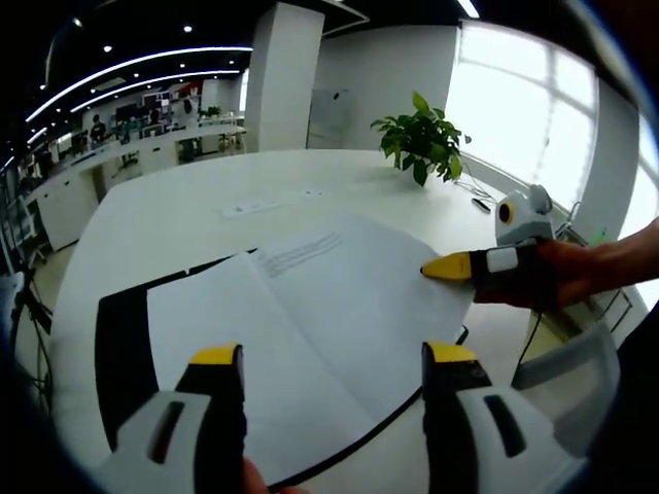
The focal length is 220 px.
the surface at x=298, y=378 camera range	18.6cm
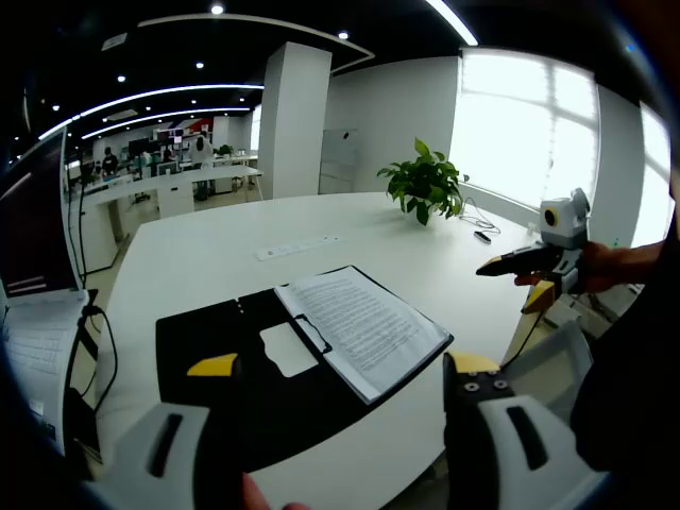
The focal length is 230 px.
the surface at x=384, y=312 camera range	41.6cm
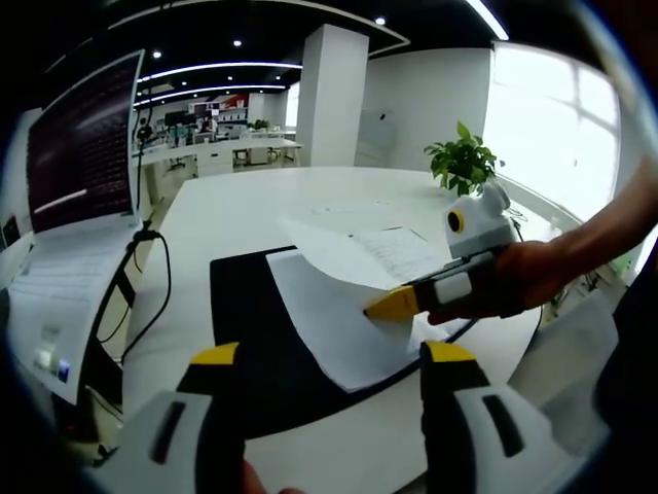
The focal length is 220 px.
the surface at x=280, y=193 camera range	71.6cm
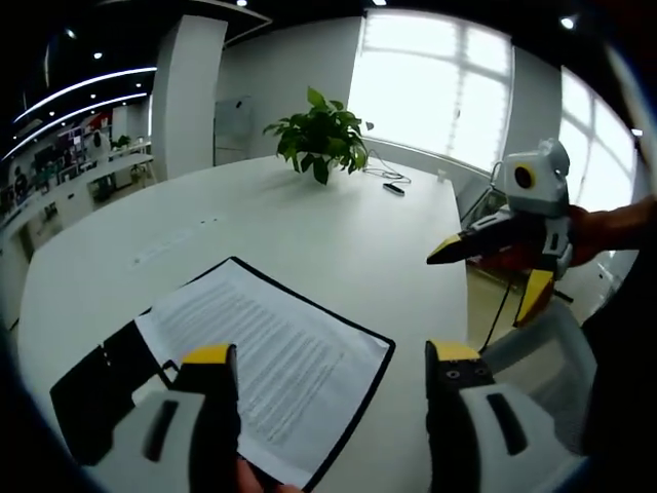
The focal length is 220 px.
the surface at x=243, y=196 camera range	64.5cm
